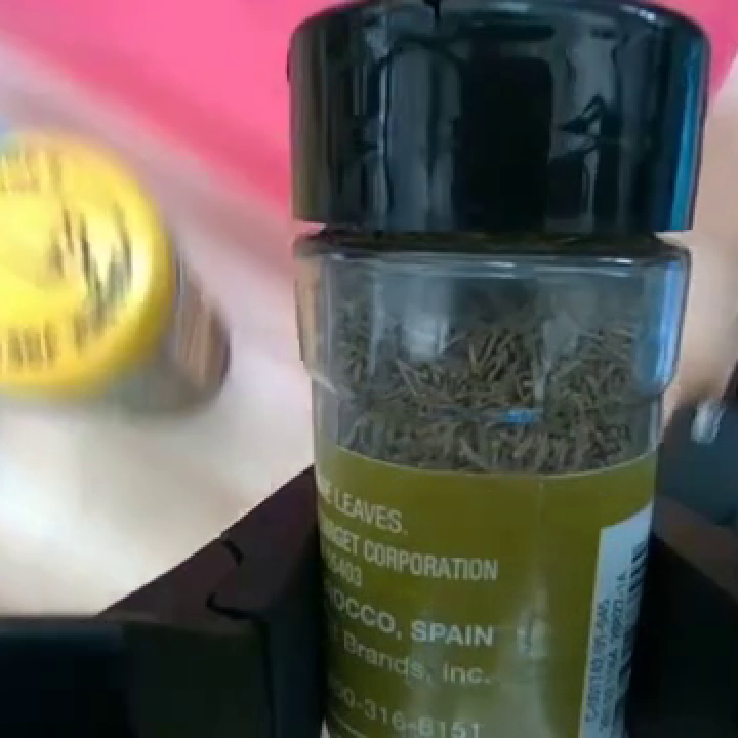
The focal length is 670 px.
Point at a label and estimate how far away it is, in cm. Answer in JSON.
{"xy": [486, 562], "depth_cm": 6.5}
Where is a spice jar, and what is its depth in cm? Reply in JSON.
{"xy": [499, 115], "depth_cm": 5.8}
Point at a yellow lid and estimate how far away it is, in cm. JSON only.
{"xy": [35, 255], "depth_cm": 11.8}
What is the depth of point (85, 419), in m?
0.224
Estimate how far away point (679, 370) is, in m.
0.258
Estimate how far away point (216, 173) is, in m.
0.242
